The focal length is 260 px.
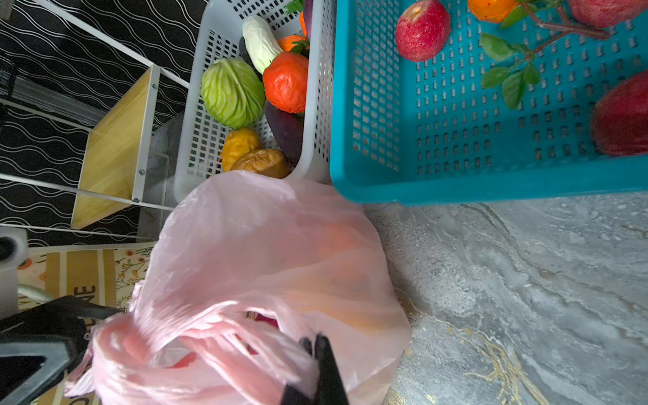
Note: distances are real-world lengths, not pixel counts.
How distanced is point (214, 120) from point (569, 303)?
0.487 meters

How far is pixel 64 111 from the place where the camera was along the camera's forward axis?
0.635 metres

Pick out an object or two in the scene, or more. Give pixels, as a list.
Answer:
- pink plastic grocery bag [277, 251]

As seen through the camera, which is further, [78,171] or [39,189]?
[78,171]

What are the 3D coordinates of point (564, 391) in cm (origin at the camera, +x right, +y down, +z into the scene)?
(17.9, 13.3, 20.0)

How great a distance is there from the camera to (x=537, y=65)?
0.248m

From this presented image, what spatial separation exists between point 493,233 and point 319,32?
0.252 m

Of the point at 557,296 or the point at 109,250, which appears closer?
the point at 557,296

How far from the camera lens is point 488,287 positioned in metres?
0.237

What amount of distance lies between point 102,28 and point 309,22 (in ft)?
1.470

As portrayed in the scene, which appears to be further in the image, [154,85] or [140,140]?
[154,85]

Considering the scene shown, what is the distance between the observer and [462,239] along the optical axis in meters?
0.256

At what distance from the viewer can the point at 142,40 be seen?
20.36 inches

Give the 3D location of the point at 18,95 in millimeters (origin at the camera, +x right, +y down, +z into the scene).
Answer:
(-709, -233, 568)

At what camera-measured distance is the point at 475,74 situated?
0.898ft

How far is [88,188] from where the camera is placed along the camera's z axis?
452 millimetres

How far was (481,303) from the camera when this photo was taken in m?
0.238

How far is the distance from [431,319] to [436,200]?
139mm
